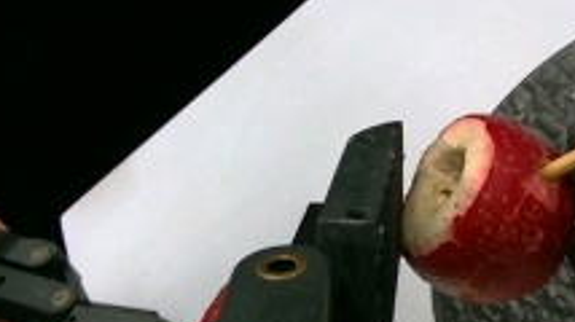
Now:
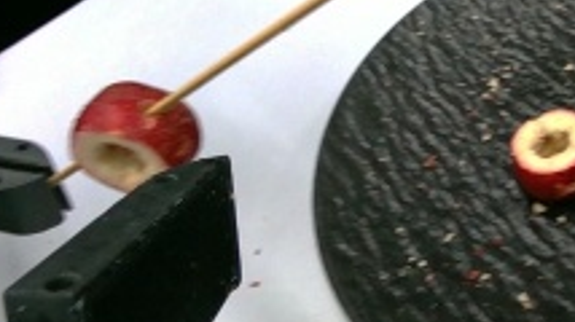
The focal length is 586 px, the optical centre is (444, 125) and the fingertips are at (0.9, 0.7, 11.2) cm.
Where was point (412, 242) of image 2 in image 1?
out of view
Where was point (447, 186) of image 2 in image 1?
[566, 281]
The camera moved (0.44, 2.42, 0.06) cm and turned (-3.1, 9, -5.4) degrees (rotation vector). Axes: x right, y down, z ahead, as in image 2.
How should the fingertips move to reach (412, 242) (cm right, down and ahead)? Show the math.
Same point in image 1: out of view, so can't triangulate
Depth ~ 19.6 cm
Right of the camera = (x - centre x) * depth / focal length = (412 - 444) * 19.6 / 586 = -1.1 cm
Down from the camera = (y - centre y) * depth / focal length = (242 - 125) * 19.6 / 586 = 3.9 cm
From the fingertips = (right, down, depth) - fingertips = (-1.1, 3.9, 19.6) - (0.9, 0.7, 11.2) = (-2.0, 3.2, 8.4) cm
Between the fingers? no
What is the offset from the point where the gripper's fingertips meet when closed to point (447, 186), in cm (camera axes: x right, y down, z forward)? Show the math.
Same point in image 1: (566, 281)
Lens distortion: small
Without the rotation = (566, 281) rotated by (3.1, -9, 5.4) degrees = (458, 251)
Shift in y = 251 - 186 = 65 px
Pixels from centre = 251 - 125 = 126 px
Depth = (focal length * move down - pixels from centre * move ahead) / shift = (586 * 2.42 - 126 * 0.06) / 65 = (1418.12 - 7.56) / 65 = 1410.56 / 65 = 21.7 cm
Right of the camera = (x - centre x) * depth / focal length = (447 - 444) * 21.7 / 586 = 0.1 cm
Down from the camera = (y - centre y) * depth / focal length = (186 - 125) * 21.7 / 586 = 2.3 cm
From the fingertips = (right, down, depth) - fingertips = (0.1, 2.3, 21.7) - (0.9, 0.7, 11.2) = (-0.8, 1.6, 10.5) cm
Between the fingers? no
